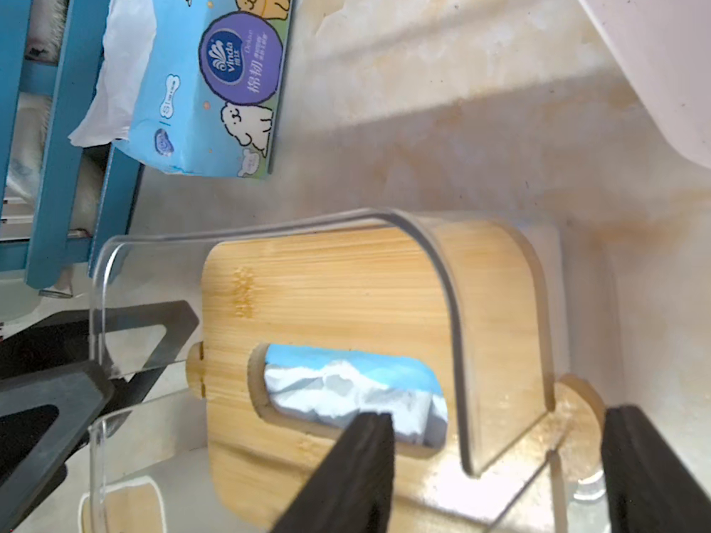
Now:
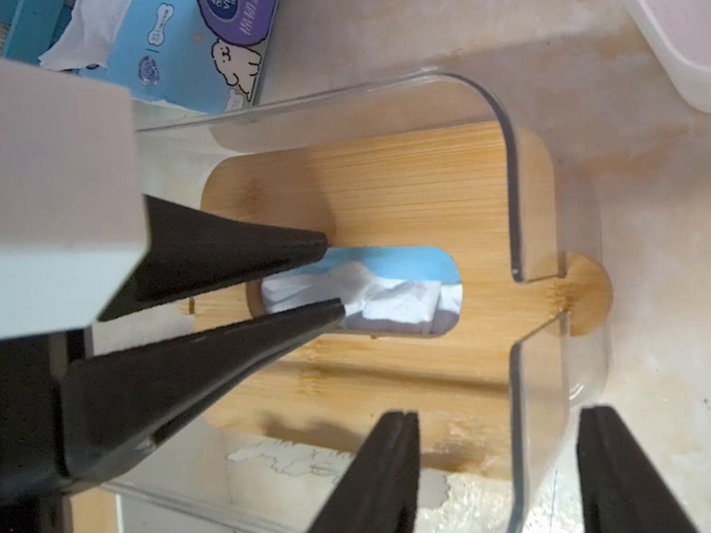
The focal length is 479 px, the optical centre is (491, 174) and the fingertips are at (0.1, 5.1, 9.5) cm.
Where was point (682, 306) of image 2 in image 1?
out of view
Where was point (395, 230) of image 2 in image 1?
[378, 335]
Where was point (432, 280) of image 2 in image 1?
[420, 389]
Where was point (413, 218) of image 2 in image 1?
[394, 325]
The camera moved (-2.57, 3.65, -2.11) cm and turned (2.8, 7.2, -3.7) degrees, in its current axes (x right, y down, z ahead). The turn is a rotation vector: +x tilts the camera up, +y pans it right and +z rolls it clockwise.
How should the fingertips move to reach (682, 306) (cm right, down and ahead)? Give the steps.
In image 1: out of view, so can't triangulate
Depth by eye ≈ 19.4 cm
Right of the camera ≈ 7.7 cm
Down from the camera ≈ 5.0 cm
From the fingertips = (right, down, depth) − fingertips = (7.7, 5.0, 19.4) − (0.1, 5.1, 9.5) = (7.6, -0.1, 9.9) cm
Between the fingers? no
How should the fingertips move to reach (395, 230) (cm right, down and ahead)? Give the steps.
In image 1: (378, 335)
Lens distortion: small
Corrected for the turn = (378, 335) rotated by (-2.8, -7.2, 3.7) degrees = (298, 359)
Parallax in y = 359 − 230 = 129 px
Pixels from centre = 359 − 174 = 185 px
Depth = (focal length × move down − pixels from centre × move ahead) ÷ parallax = (479 × 3.65 − 185 × (-2.11)) ÷ 129 = (1748.35 − (-390.35)) ÷ 129 = 2138.7 ÷ 129 = 16.6 cm
Right of the camera = (x − centre x) × depth ÷ focal length = (395 − 491) × 16.6 ÷ 479 = -3.3 cm
Down from the camera = (y − centre y) × depth ÷ focal length = (230 − 174) × 16.6 ÷ 479 = 1.9 cm
From the fingertips = (right, down, depth) − fingertips = (-3.3, 1.9, 16.6) − (0.1, 5.1, 9.5) = (-3.4, -3.2, 7.1) cm
Between the fingers? no
